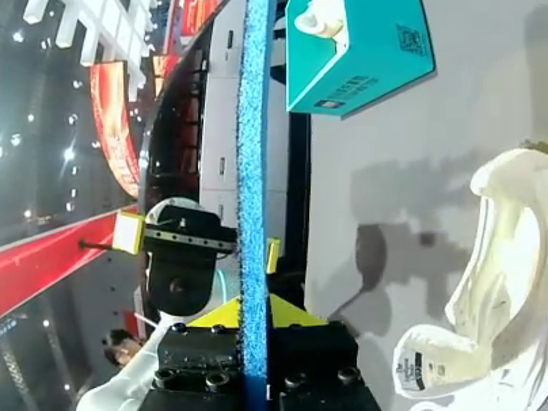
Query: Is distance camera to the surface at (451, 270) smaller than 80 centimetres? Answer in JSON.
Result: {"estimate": true}
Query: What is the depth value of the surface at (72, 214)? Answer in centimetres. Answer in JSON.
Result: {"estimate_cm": 523.1}
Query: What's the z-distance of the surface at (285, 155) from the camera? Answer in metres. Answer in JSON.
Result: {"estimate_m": 2.662}
